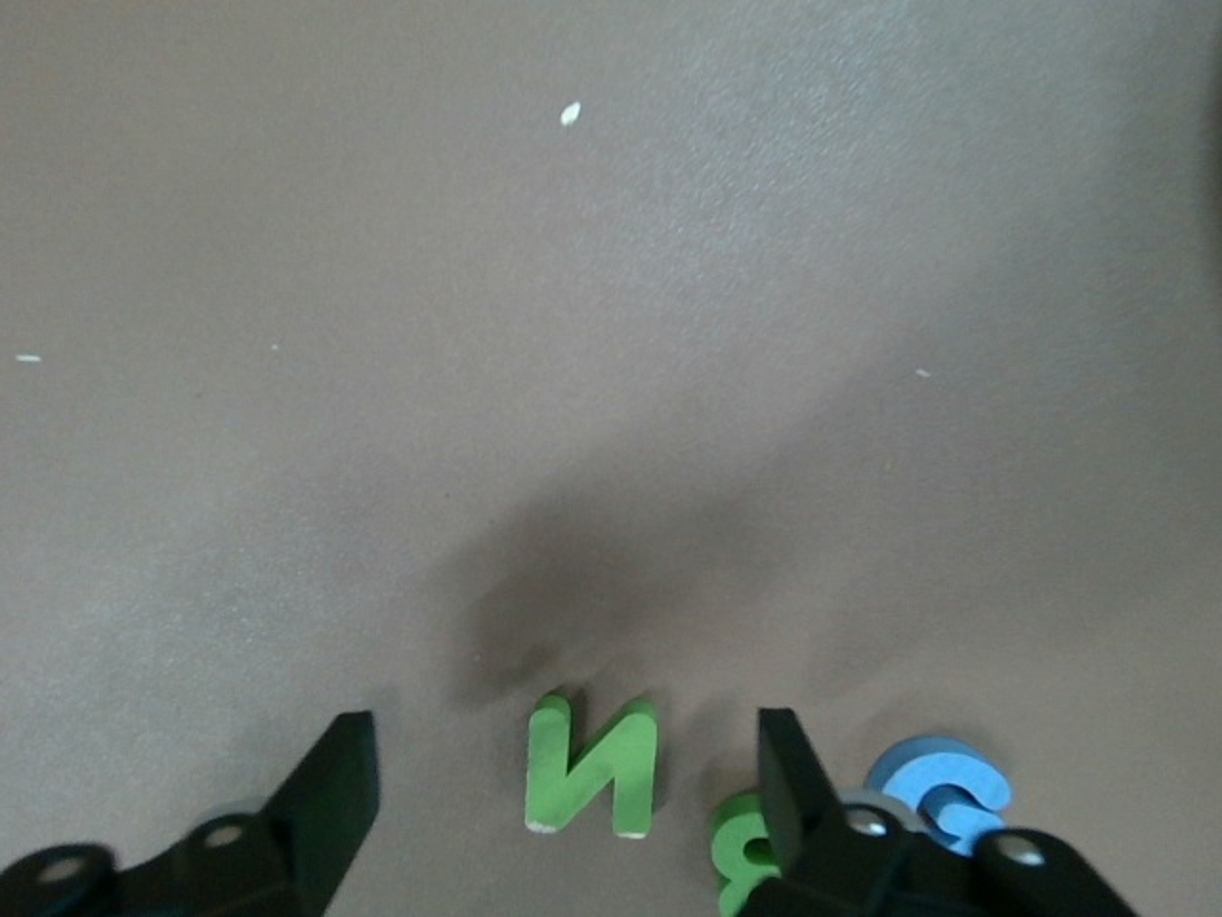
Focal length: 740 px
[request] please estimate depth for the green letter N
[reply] 17.4 centimeters
